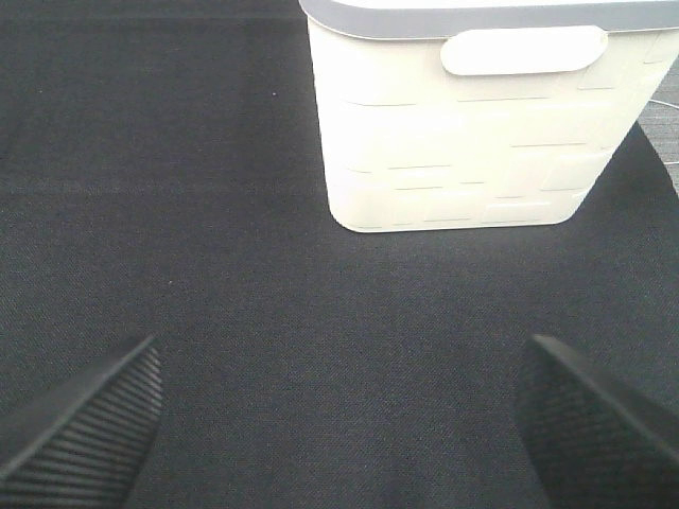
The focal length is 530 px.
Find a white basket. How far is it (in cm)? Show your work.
Position in the image: (457, 127)
Edge pixels: (318, 116), (637, 116)
Span in pixels = 637 - 318 = 319 px
Physical span ≈ 20.9 cm
Depth = focal length · physical span / span in pixels = 530 · 20.9 / 319 = 34.7 cm
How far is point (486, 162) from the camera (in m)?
0.380
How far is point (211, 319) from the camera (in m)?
0.398
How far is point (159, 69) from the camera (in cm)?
59.0
